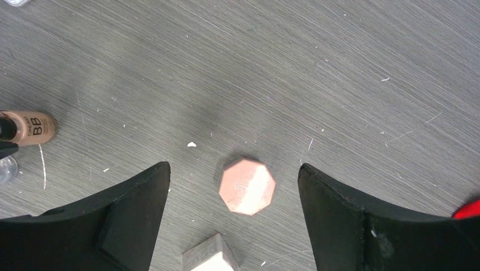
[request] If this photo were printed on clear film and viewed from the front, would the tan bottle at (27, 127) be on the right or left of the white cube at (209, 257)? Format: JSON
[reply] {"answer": "left"}
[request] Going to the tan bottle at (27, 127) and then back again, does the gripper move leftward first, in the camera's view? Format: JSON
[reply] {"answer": "yes"}
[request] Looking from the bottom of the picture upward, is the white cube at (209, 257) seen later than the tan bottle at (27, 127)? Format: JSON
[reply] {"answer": "no"}
